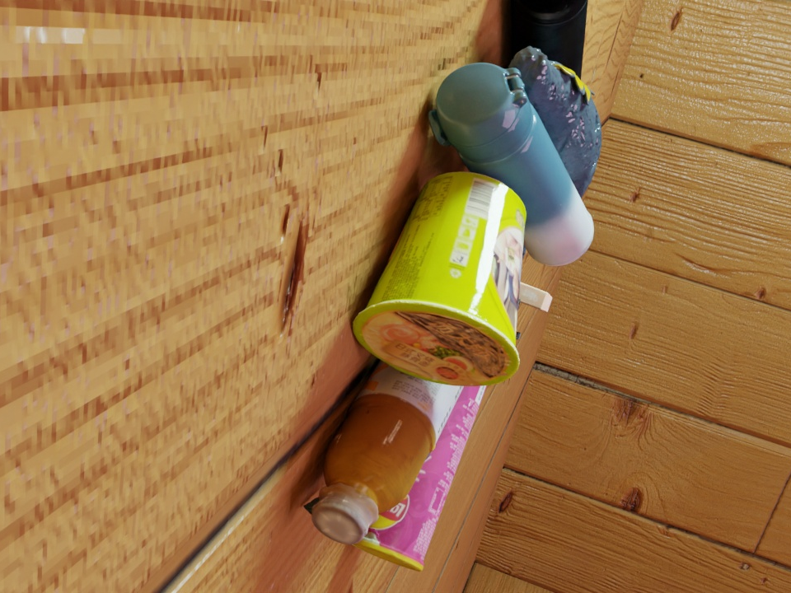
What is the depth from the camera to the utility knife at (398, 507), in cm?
60.3
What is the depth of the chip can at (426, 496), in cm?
73.8
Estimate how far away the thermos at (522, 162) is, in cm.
58.0
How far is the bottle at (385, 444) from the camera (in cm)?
55.2
